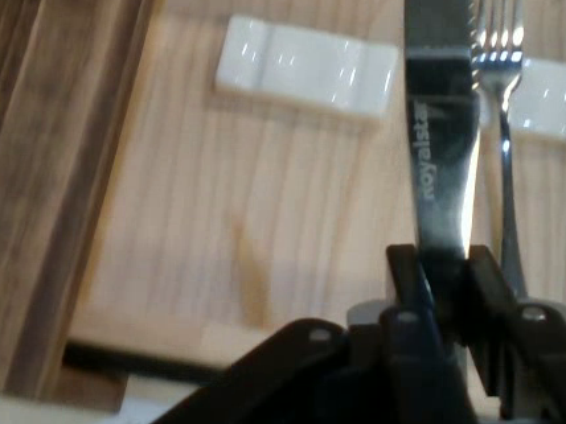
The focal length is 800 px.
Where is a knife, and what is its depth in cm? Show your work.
Position in the image: (443, 107)
Opposite edges: (407, 79), (471, 77)
Size in the image = √((471 - 407)² + (79 - 77)²) = 64 px
True size ≈ 1.3 cm
Distance from the camera = focal length · true size / size in the image = 800 · 1.3 / 64 = 16.2 cm
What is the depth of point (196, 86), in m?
0.491
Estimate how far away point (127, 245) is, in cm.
46.3
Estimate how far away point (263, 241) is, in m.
0.461
